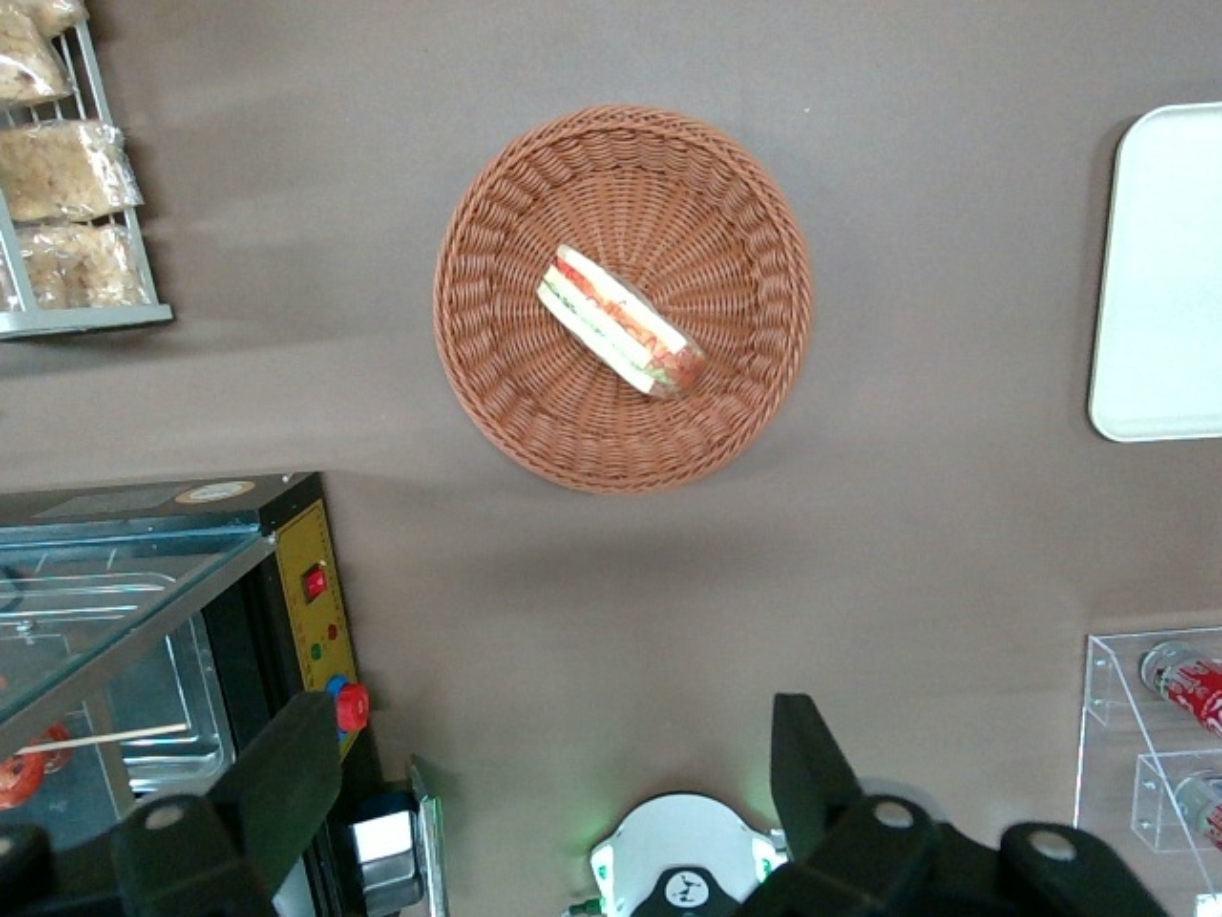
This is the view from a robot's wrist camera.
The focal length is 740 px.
**False or true: the sandwich is not larger than the round reddish-brown wicker basket at 499,384 in real life?**
True

**If something struck the flat cream tray at 1159,272 on its right as seen in the photo, would the flat cream tray at 1159,272 move toward the edge or the middle of the frame?**
The middle

**Which is less likely to get stuck when fed through a small hole, the sandwich or the round reddish-brown wicker basket at 499,384?**
The sandwich

**Which half of the photo, left or right, would you crop off to get rid of the flat cream tray at 1159,272?**
Right

